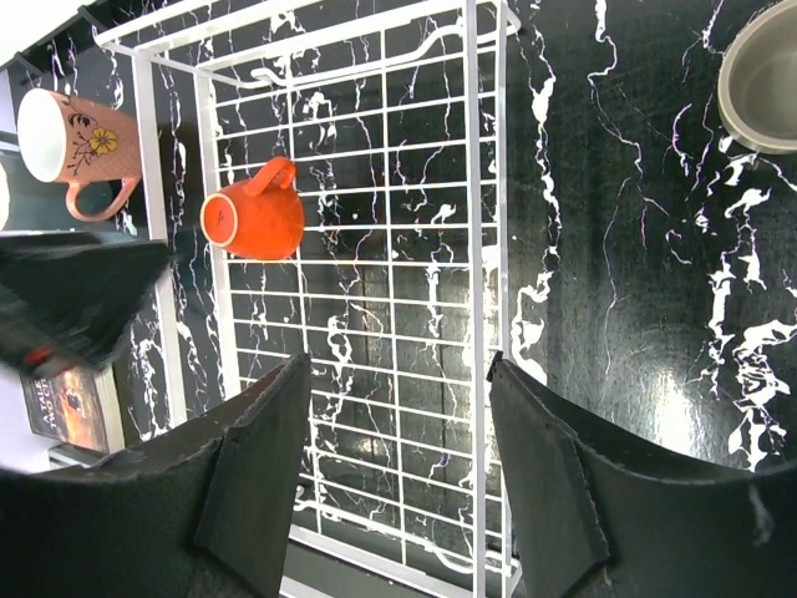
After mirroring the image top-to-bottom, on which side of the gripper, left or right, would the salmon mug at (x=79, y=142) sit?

Left

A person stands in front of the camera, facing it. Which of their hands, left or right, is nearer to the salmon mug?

Right

